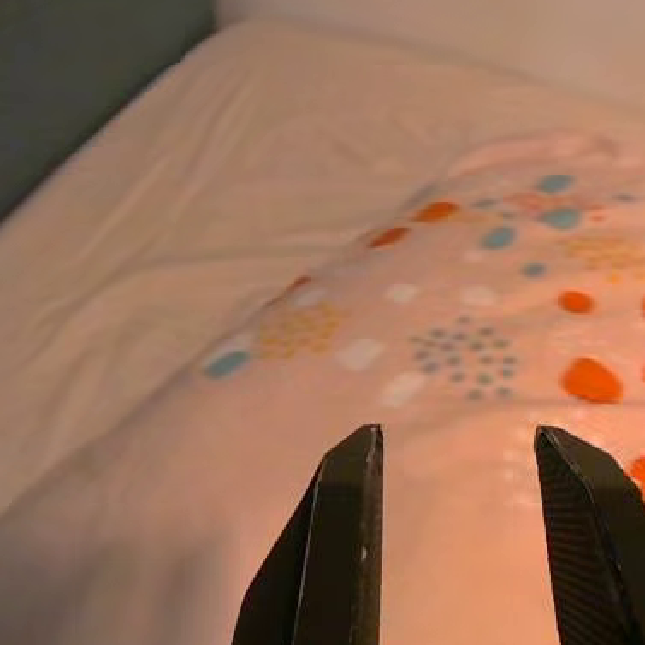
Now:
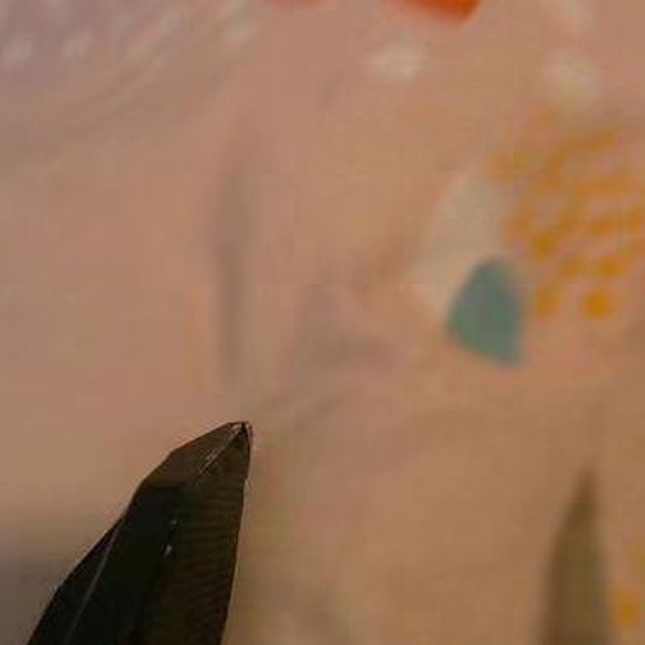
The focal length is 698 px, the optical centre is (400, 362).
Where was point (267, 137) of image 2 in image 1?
hidden
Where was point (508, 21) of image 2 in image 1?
out of view
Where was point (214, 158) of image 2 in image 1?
hidden
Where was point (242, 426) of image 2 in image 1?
on the gripper
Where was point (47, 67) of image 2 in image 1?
[530, 519]
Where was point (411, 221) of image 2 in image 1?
out of view
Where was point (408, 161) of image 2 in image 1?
out of view
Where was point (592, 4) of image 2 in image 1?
out of view
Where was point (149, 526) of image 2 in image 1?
on the gripper
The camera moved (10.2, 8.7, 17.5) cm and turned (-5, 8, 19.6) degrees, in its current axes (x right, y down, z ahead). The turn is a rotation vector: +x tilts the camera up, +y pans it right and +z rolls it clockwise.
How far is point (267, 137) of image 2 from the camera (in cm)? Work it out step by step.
In image 1: hidden, so can't triangulate
Depth ≈ 13.9 cm
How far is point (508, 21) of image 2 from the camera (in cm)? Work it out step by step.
In image 1: out of view, so can't triangulate
Depth ≈ 17.5 cm
